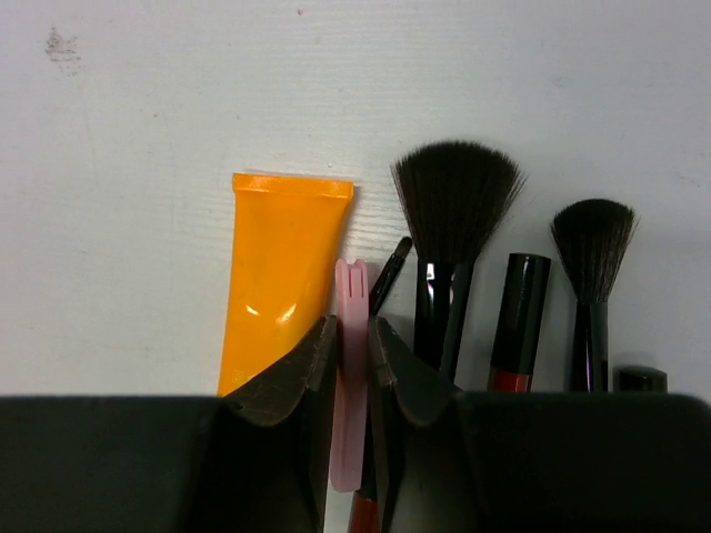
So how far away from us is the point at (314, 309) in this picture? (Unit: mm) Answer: 151 millimeters.
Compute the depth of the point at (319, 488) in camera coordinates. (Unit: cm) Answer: Roughly 8.9 centimeters from the viewpoint.
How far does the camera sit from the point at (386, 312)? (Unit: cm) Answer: Depth: 15.8 centimeters.
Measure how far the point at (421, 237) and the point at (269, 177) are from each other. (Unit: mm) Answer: It's about 60 millimeters.
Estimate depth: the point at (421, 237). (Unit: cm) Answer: It's roughly 14.6 centimeters from the lens.
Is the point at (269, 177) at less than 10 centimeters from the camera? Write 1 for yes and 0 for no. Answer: 0
